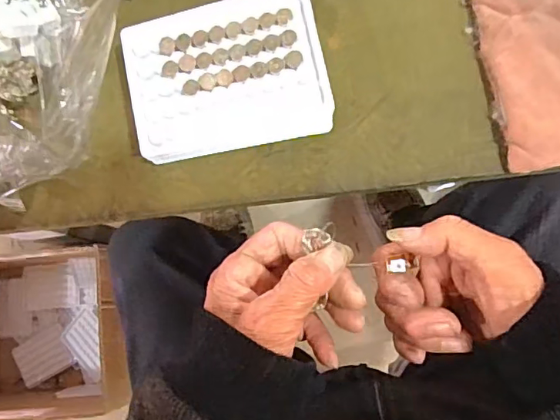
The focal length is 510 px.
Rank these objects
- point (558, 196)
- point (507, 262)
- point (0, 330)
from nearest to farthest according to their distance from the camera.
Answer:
point (507, 262)
point (558, 196)
point (0, 330)

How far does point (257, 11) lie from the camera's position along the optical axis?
0.338 m

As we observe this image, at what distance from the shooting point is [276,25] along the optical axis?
338 millimetres

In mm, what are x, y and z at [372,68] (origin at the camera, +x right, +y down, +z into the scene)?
(64, -98, 360)

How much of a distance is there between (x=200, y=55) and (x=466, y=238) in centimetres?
20.2

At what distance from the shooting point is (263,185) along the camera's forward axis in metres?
0.356

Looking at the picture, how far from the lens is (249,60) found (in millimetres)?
335

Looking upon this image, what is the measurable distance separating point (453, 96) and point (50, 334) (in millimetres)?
1023

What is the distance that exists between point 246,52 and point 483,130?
165 mm

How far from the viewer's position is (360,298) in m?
0.280

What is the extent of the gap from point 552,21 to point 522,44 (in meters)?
0.026

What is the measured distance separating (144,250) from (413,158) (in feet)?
1.051

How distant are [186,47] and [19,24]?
0.110 metres

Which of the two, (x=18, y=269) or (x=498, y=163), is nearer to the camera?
(x=498, y=163)

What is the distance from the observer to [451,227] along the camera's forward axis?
0.888 ft

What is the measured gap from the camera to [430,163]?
344 millimetres

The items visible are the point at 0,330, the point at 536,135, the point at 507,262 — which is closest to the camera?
the point at 507,262

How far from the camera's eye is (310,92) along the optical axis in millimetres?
336

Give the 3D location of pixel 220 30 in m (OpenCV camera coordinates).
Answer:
(-0.040, -0.119, 0.339)

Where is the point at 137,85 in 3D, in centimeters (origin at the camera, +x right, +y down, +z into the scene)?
(-9.7, -8.4, 34.1)

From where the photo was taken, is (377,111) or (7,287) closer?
(377,111)

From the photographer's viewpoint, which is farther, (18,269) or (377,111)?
(18,269)

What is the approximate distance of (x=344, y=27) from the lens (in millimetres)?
367
